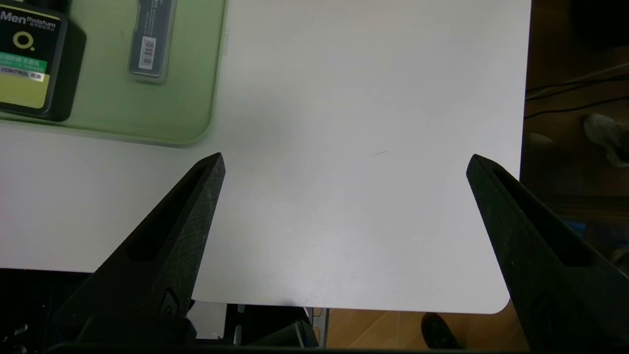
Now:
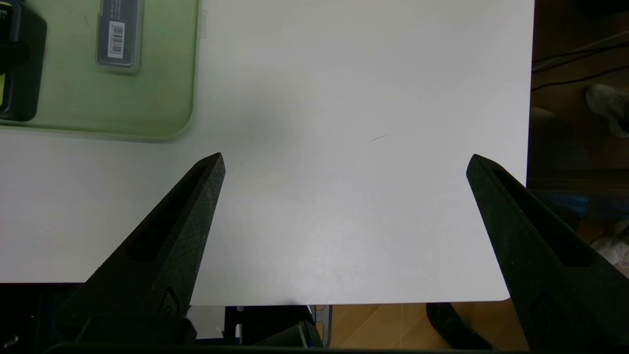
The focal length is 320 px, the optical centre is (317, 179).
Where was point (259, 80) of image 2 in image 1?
[273, 95]
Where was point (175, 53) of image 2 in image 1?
[198, 67]
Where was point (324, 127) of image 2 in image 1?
[330, 141]
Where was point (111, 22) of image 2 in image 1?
[144, 37]
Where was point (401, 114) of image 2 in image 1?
[402, 132]
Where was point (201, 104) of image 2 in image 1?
[218, 114]
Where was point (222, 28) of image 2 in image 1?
[242, 46]
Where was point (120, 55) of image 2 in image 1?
[149, 66]
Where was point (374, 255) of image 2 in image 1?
[371, 263]
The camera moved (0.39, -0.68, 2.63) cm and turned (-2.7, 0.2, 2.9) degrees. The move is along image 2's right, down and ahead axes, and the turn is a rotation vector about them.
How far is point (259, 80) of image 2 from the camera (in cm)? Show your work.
In image 1: (273, 95)
Lens distortion: small
With the camera's turn undone = (273, 95) rotated by (2.7, -0.2, -2.9) degrees = (267, 81)
Shift in x = 267 - 259 = 8 px, too small to triangulate
Depth ≈ 34.1 cm
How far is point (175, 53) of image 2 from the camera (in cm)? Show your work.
In image 1: (198, 67)
Lens distortion: small
With the camera's turn undone = (198, 67) rotated by (2.7, -0.2, -2.9) degrees = (189, 56)
Shift in x = 189 - 175 = 14 px
Pixels from centre = 189 - 317 = -128 px
Depth = (focal length × move right - pixels from centre × move ahead) / shift = (320 × 0.39 - (-128) × 2.63) / 14 = (124.8 - (-336.64)) / 14 = 461.44 / 14 = 33.0 cm
